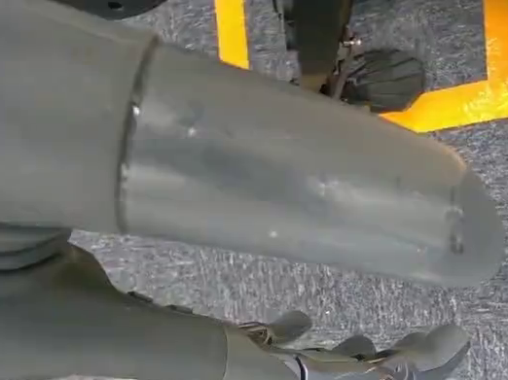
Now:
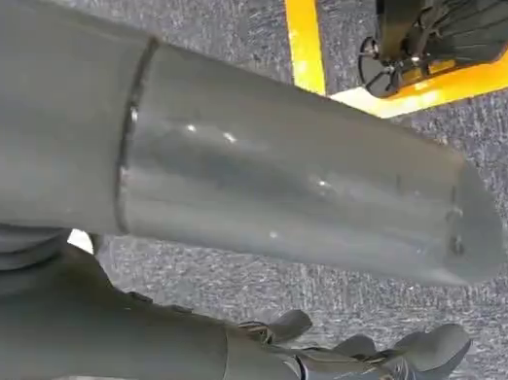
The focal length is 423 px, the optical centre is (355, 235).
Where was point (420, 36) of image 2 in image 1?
[337, 83]
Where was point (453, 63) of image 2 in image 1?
[369, 109]
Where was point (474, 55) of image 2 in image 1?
[386, 104]
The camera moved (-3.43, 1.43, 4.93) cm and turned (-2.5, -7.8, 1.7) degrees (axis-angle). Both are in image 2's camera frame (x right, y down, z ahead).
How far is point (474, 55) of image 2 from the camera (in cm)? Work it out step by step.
Match in image 1: (386, 104)
Lens distortion: small
With the camera's turn undone = (386, 104) rotated by (2.5, 7.8, -1.7) degrees = (441, 79)
Shift in x = 441 - 474 = -33 px
Pixels from centre = 441 - 355 = 86 px
Depth = (focal length * move right - pixels from centre * move ahead) / shift = (423 * (-3.43) - 86 * 4.93) / (-33) = (-1450.89 - 423.98) / (-33) = -1874.87 / (-33) = 56.8 cm
